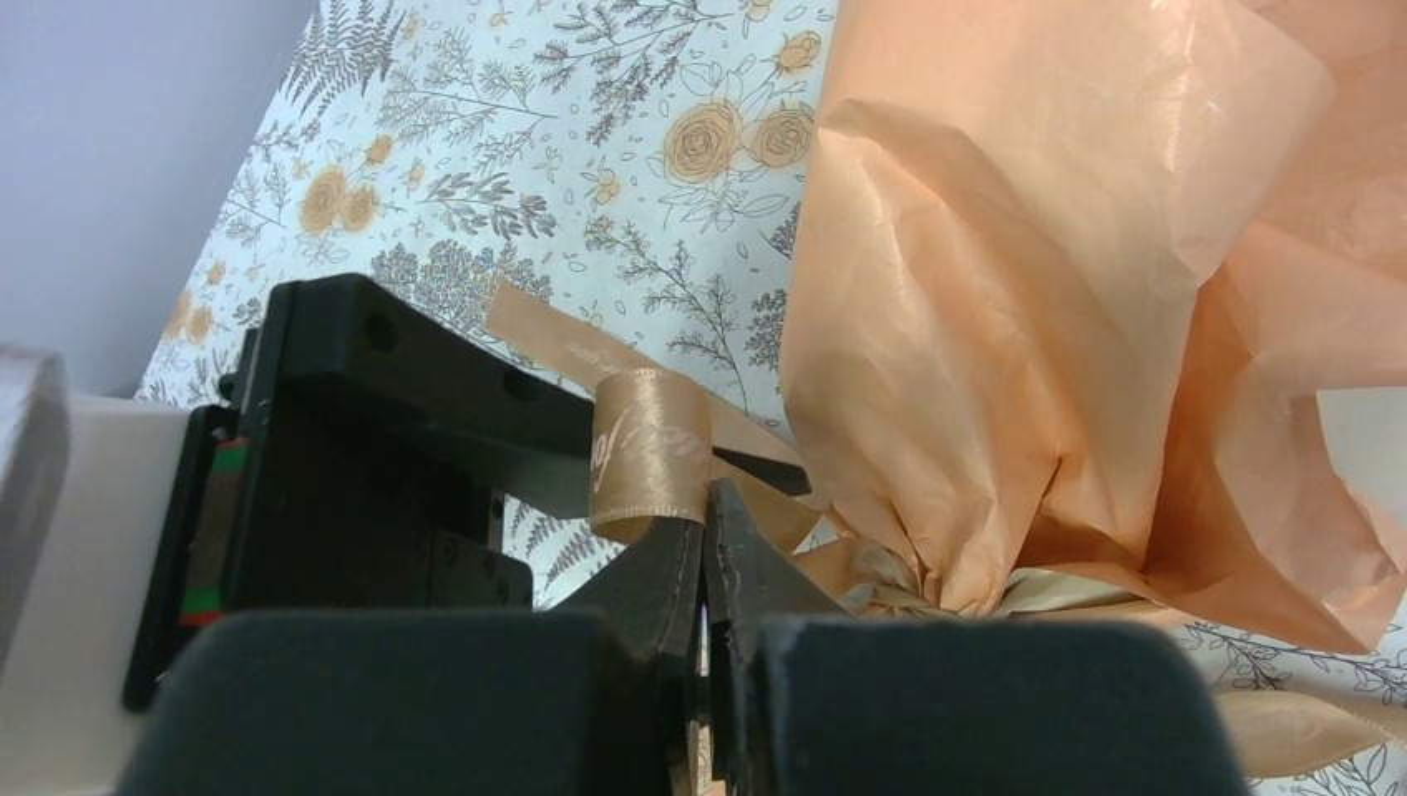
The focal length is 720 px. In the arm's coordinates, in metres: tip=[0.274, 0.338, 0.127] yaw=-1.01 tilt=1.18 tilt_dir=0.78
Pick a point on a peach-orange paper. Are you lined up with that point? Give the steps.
Peach-orange paper: at (1067, 339)
Going straight down, the gripper lands at: (706, 494)
Gap right in the image ≈ 0.070 m
Gap up in the image ≈ 0.032 m
Image right, in the arm's axes = (cos(yaw), sin(yaw)) = (cos(-1.01), sin(-1.01)) = (0.532, -0.847)
Image up, in the arm's axes = (-sin(yaw), cos(yaw)) = (0.847, 0.532)
Move = gap right * image right + gap up * image up = 0.070 * (0.532, -0.847) + 0.032 * (0.847, 0.532) = (0.064, -0.042) m
Goal = tip + move = (0.274, 0.338) + (0.064, -0.042) = (0.338, 0.296) m
Length of the move = sqrt(0.064^2 + (-0.042)^2) = 0.077 m
Lined up (within 0.02 m)? 0.077 >= 0.02, so no
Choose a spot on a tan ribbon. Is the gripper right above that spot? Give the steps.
Tan ribbon: at (661, 422)
Going straight down, the gripper lands at: (706, 494)
Gap right in the image ≈ 0.005 m, after correcting for the viewing angle (in raw pixels, the point is left of the landing spot)
Gap up in the image ≈ 0.010 m
Image right, in the arm's axes = (cos(yaw), sin(yaw)) = (cos(-1.01), sin(-1.01)) = (0.532, -0.847)
Image up, in the arm's axes = (-sin(yaw), cos(yaw)) = (0.847, 0.532)
Move = gap right * image right + gap up * image up = 0.005 * (0.532, -0.847) + 0.010 * (0.847, 0.532) = (0.011, 0.001) m
Goal = tip + move = (0.274, 0.338) + (0.011, 0.001) = (0.285, 0.339) m
Length of the move = sqrt(0.011^2 + 0.001^2) = 0.011 m
Lined up (within 0.02 m)? 0.011 < 0.02, so yes
